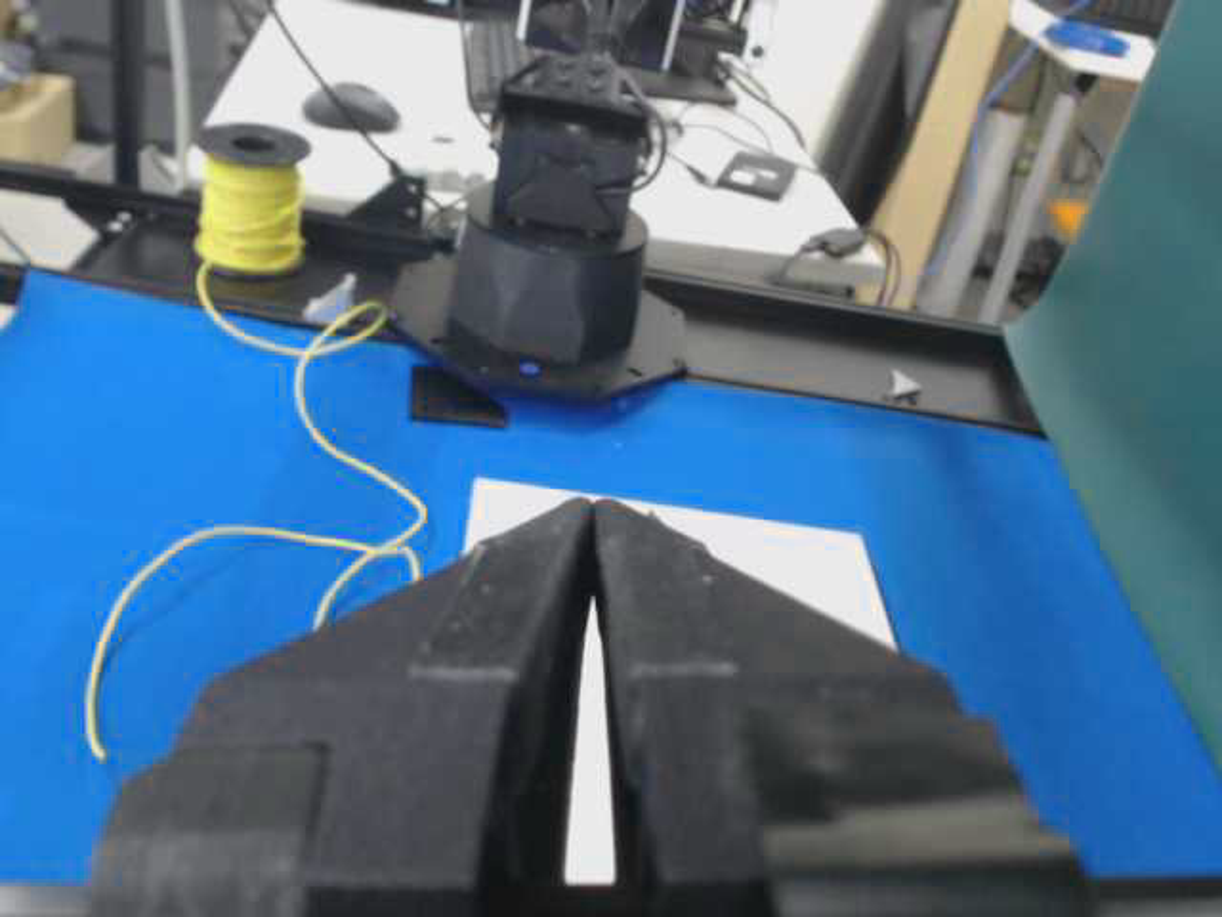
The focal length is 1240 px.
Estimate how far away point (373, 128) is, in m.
1.128
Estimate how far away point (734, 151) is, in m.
1.298
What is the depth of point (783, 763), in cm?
7.4
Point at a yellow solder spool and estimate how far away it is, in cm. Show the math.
Location: (252, 195)
Edges: (249, 275), (254, 123)
Size in the image = √((254 - 249)² + (275 - 123)²) = 152 px
Actual size ≈ 10.0 cm
Depth = focal length · actual size / size in the image = 1240 · 10.0 / 152 = 81.6 cm
